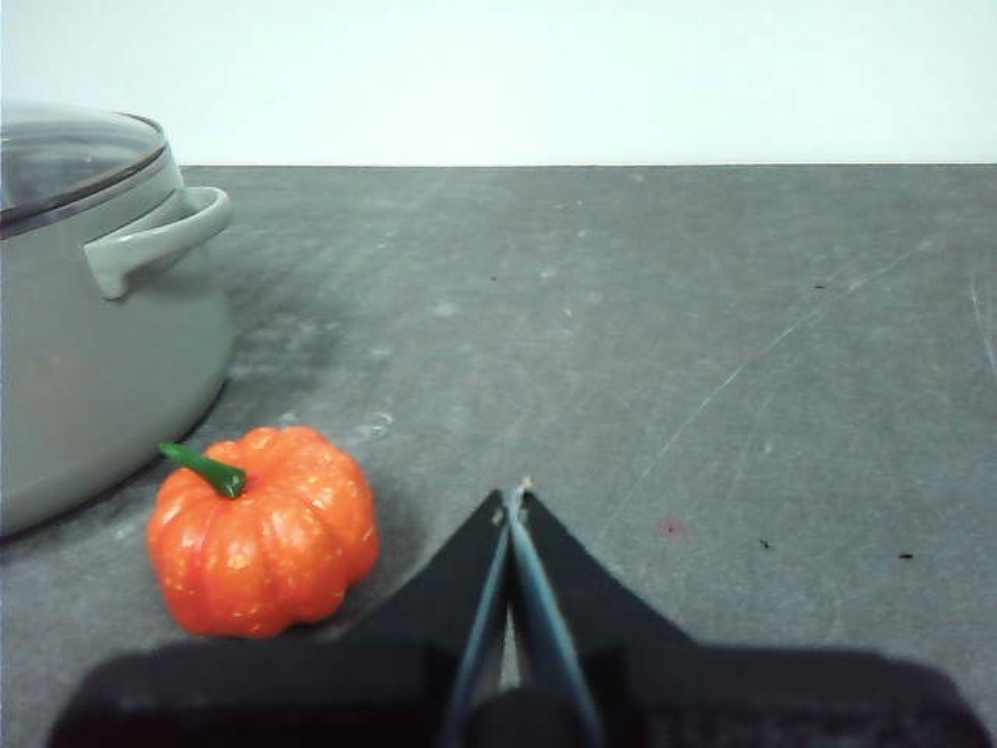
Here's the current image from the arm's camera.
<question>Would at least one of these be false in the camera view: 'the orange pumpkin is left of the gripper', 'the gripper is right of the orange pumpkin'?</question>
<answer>no</answer>
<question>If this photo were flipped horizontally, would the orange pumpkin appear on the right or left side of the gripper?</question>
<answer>right</answer>
